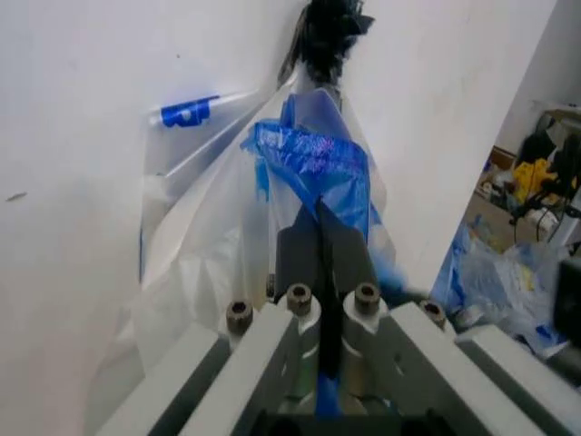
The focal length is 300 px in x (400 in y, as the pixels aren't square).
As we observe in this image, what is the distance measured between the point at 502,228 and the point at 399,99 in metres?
2.75

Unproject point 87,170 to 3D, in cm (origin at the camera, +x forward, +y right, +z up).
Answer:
(24.0, -16.6, 2.9)

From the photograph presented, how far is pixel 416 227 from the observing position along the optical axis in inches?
21.96

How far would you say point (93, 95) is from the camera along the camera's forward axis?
0.23 metres

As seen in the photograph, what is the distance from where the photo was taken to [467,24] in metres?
0.42

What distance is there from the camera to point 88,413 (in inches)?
12.74

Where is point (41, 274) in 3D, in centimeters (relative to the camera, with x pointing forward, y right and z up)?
(25.0, -21.3, -3.7)

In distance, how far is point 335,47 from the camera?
280mm

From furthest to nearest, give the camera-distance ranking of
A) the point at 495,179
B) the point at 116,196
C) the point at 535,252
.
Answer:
the point at 495,179 > the point at 535,252 > the point at 116,196

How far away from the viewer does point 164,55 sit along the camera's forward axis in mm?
240

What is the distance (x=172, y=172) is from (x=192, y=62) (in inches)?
2.93

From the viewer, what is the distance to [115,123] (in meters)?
0.24

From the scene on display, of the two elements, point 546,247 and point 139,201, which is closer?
point 139,201

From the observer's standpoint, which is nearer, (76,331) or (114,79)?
(114,79)

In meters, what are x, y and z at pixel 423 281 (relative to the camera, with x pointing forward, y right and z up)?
(0.667, 0.306, -0.109)

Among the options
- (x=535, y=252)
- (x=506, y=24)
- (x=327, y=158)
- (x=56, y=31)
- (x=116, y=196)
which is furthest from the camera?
(x=535, y=252)

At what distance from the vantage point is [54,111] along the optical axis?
21.6cm

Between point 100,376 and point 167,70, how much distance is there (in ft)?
0.83

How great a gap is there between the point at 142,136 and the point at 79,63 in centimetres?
5.8

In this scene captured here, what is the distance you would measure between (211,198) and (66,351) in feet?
0.62

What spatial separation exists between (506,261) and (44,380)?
1.17 metres

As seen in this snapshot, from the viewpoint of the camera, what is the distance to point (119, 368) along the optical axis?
1.057ft

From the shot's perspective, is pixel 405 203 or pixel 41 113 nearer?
pixel 41 113
